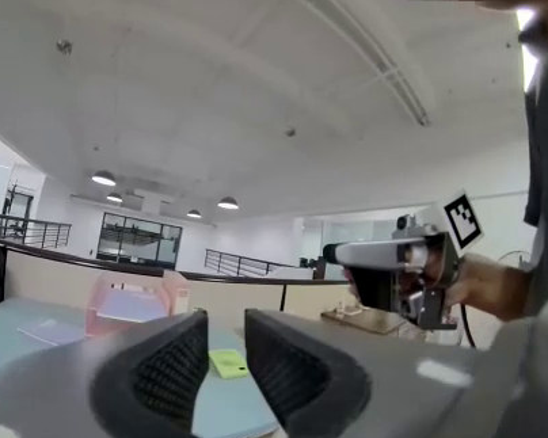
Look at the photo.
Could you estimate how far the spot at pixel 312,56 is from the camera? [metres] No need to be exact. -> 2.25
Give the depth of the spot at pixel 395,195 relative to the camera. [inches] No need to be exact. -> 132
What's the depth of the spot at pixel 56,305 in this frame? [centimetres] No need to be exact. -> 59
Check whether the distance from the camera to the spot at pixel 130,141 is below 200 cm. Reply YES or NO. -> NO
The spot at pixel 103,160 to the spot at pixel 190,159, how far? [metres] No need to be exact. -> 2.62
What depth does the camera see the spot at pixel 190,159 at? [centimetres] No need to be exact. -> 471
